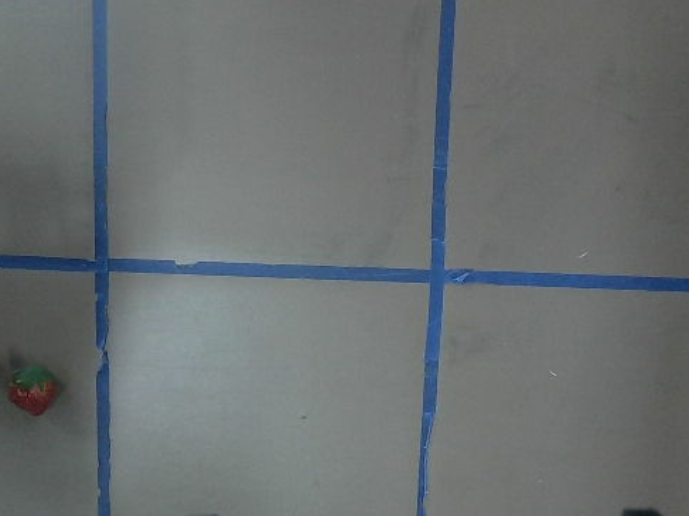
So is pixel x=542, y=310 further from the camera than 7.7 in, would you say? Yes.
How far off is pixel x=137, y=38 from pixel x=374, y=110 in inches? 6.8 in.
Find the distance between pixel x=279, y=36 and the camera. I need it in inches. 18.4 in.
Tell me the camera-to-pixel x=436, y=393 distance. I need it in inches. 18.6 in.
